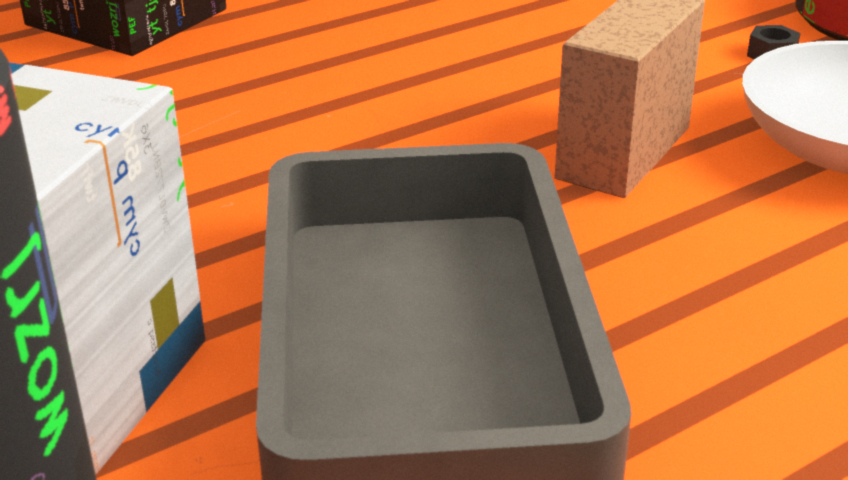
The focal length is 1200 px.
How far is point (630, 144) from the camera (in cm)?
40.9
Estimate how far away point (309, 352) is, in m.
0.345
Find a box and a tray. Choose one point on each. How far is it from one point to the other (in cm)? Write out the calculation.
Box: at (626, 92), depth: about 40.0 cm
Tray: at (431, 323), depth: about 35.6 cm
Difference in the image plane: about 9.8 cm
Depth difference = 40.0 - 35.6 = 4.4 cm
Straight-line distance = sqrt(difference in the image plane^2 + depth difference^2) = sqrt(9.8^2 + 4.4^2) = 10.7 cm
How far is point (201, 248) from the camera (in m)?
0.397
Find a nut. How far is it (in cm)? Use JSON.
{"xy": [770, 39], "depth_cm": 51.2}
